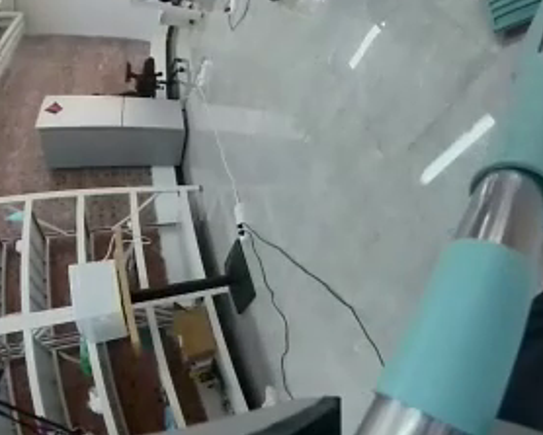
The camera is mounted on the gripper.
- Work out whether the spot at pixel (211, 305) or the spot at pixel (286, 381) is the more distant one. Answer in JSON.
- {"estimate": "spot at pixel (211, 305)"}
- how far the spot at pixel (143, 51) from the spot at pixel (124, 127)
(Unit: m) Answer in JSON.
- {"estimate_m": 2.13}
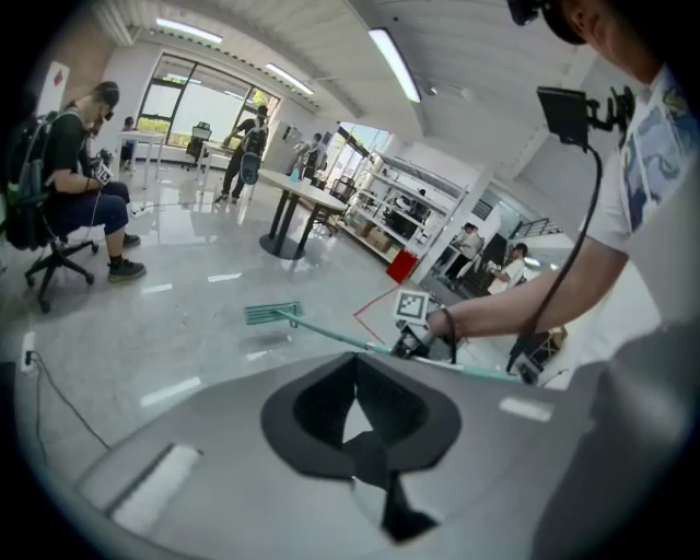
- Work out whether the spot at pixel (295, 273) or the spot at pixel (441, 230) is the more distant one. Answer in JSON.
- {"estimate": "spot at pixel (441, 230)"}
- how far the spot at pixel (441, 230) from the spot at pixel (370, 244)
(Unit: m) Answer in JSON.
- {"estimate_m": 1.22}
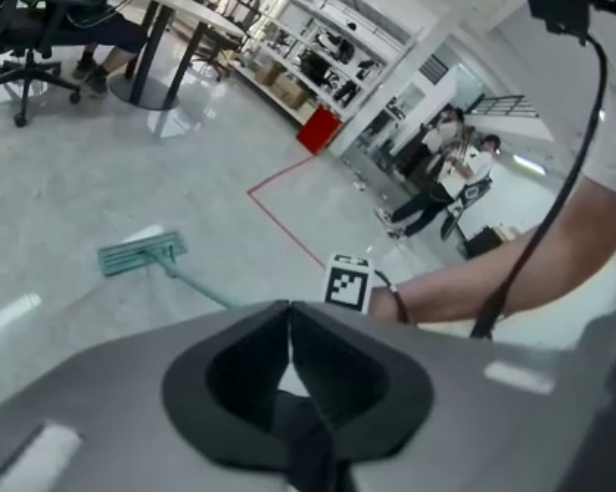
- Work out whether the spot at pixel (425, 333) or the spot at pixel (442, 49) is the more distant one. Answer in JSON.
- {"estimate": "spot at pixel (442, 49)"}
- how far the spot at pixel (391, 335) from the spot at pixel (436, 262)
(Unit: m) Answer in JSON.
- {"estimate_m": 3.38}
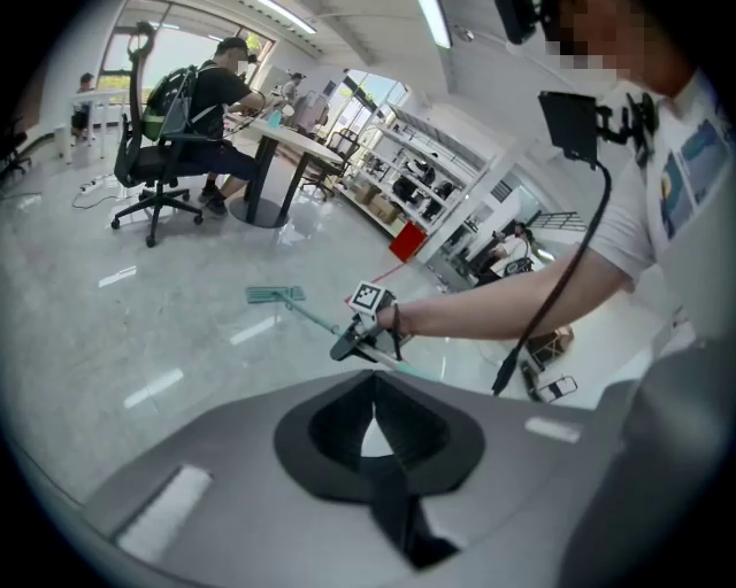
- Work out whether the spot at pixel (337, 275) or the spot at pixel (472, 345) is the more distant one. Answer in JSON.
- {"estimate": "spot at pixel (472, 345)"}
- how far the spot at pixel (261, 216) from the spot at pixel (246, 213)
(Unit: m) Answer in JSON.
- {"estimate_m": 0.13}
